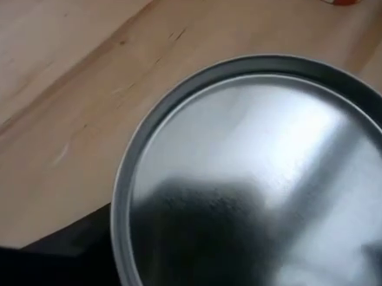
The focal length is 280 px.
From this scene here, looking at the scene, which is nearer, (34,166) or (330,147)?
(330,147)

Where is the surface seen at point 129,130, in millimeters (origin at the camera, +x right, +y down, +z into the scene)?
(-32, -7, 153)

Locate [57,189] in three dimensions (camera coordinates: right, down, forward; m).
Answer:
(-0.063, 0.022, 0.141)

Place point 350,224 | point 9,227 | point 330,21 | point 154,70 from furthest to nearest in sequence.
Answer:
point 330,21
point 154,70
point 9,227
point 350,224

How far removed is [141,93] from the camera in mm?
160

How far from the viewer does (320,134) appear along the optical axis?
0.239 feet

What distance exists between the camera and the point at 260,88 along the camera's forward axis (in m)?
0.08

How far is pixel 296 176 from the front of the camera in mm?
70

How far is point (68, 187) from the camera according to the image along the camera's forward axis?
0.14 metres

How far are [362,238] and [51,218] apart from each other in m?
0.13

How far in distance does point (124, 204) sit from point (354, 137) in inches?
2.41

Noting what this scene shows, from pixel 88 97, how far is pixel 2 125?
42mm

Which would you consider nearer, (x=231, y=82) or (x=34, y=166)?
(x=231, y=82)

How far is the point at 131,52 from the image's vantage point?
0.550 feet

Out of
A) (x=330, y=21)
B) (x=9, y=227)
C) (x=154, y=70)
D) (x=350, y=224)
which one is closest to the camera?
(x=350, y=224)

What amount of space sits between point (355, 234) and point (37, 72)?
0.17 meters

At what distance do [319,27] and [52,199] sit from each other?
0.19 metres

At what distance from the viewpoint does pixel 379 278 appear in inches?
2.42

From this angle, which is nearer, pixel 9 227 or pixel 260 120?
pixel 260 120

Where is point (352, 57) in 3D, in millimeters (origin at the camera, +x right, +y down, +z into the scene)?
(111, -59, 181)

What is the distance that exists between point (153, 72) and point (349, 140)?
12.0 cm

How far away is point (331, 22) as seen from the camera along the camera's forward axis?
18.9 centimetres

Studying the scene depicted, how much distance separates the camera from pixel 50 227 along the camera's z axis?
0.446 ft
